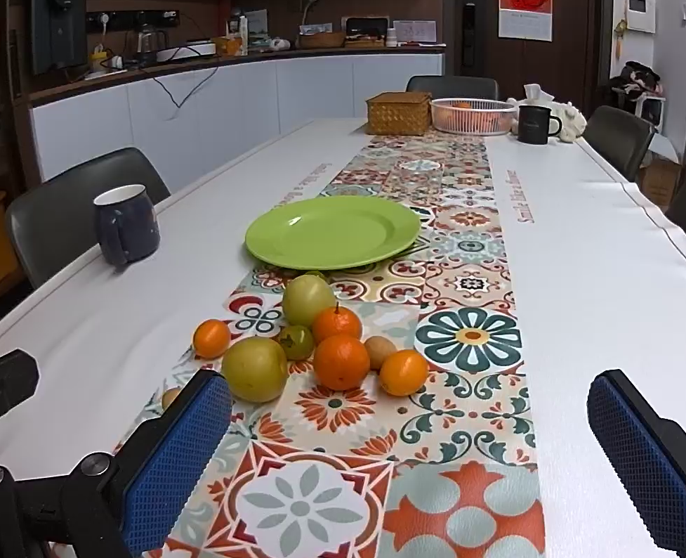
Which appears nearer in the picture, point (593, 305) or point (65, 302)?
point (593, 305)

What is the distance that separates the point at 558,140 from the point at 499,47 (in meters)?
1.520

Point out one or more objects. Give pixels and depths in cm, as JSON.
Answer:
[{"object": "pear", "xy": [255, 369], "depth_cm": 28.7}]

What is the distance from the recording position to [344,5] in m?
2.096

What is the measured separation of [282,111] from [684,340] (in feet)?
7.355

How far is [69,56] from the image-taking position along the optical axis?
1.182 metres

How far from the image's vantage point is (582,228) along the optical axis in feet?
1.740

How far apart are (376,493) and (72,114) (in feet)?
3.948

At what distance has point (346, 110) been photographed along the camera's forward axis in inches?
84.49

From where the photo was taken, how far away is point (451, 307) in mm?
400

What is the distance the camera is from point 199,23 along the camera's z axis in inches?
77.55

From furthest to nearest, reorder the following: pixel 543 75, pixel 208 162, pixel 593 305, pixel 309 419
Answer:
pixel 543 75 → pixel 208 162 → pixel 593 305 → pixel 309 419

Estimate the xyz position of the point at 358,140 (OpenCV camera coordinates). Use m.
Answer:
(0.034, -0.353, 1.070)

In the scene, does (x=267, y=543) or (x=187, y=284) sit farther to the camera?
(x=187, y=284)

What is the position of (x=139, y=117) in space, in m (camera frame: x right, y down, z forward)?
(-0.678, -0.496, 1.225)

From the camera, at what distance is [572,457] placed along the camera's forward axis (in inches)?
9.24

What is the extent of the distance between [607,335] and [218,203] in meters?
0.607

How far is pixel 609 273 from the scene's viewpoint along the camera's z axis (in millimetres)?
423
